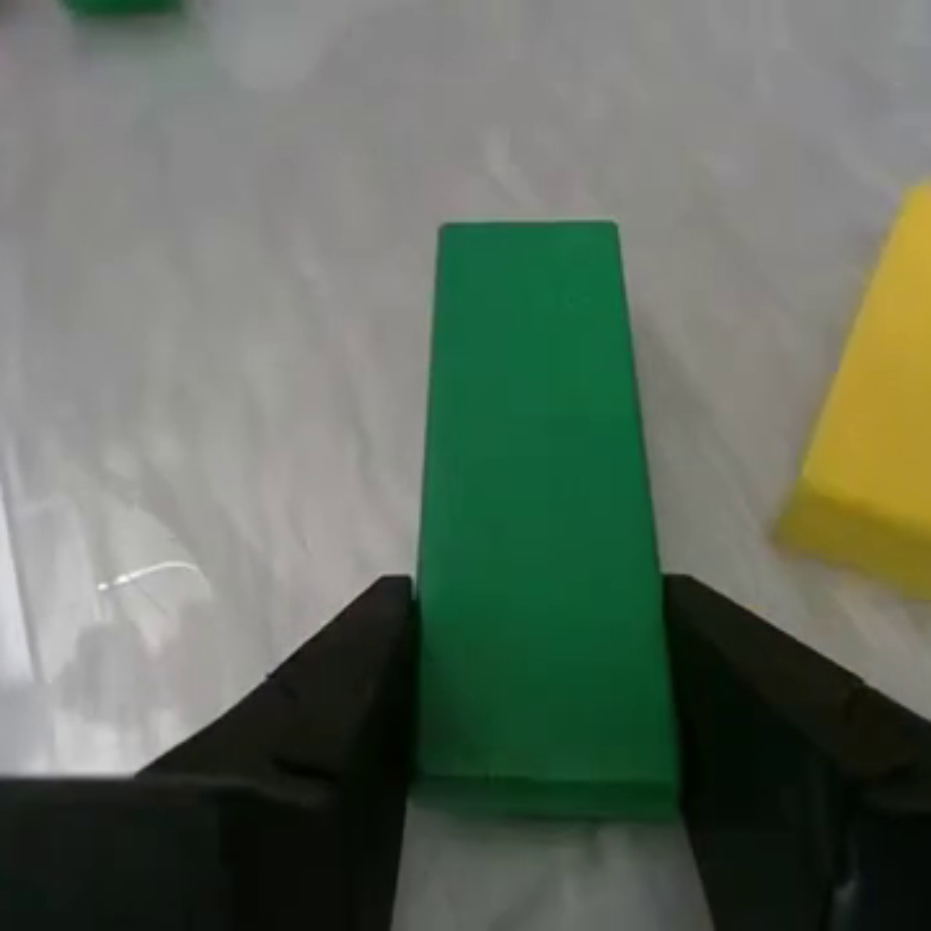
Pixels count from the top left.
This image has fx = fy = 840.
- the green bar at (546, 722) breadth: 2.8 centimeters
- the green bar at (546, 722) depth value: 8.7 centimeters
